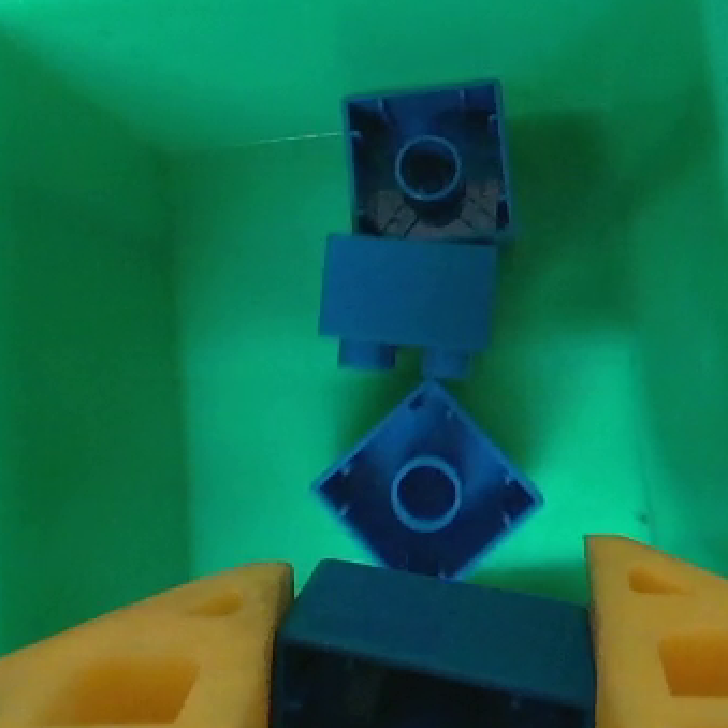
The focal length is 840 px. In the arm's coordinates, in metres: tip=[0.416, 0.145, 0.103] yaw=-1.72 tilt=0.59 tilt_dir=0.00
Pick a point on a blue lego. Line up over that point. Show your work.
Blue lego: pixel (439, 683)
Where the gripper would land: (422, 593)
Error right in the image ≈ 0.003 m
Error up in the image ≈ -0.003 m
Image right, in the arm's axes = (cos(yaw), sin(yaw)) = (cos(-1.72), sin(-1.72)) = (-0.149, -0.989)
Image up, in the arm's axes = (-sin(yaw), cos(yaw)) = (0.989, -0.149)
Move = error right * image right + error up * image up = 0.003 * (-0.149, -0.989) + (-0.003) * (0.989, -0.149) = (-0.003, -0.003) m
Goal = tip + move = (0.416, 0.145) + (-0.003, -0.003) = (0.413, 0.142) m
Distance to move = sqrt((-0.003)^2 + (-0.003)^2) = 0.004 m
Lined up already (within 0.02 m)? 0.004 < 0.02, so yes
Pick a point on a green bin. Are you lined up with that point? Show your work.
Green bin: pixel (63, 299)
Where the gripper would land: (422, 593)
Error right in the image ≈ -0.060 m
Error up in the image ≈ 0.038 m
Image right, in the arm's axes = (cos(yaw), sin(yaw)) = (cos(-1.72), sin(-1.72)) = (-0.149, -0.989)
Image up, in the arm's axes = (-sin(yaw), cos(yaw)) = (0.989, -0.149)
Move = error right * image right + error up * image up = -0.060 * (-0.149, -0.989) + 0.038 * (0.989, -0.149) = (0.047, 0.054) m
Goal = tip + move = (0.416, 0.145) + (0.047, 0.054) = (0.463, 0.199) m
Distance to move = sqrt(0.047^2 + 0.054^2) = 0.072 m
Lined up (within 0.02 m)? 0.072 >= 0.02, so no
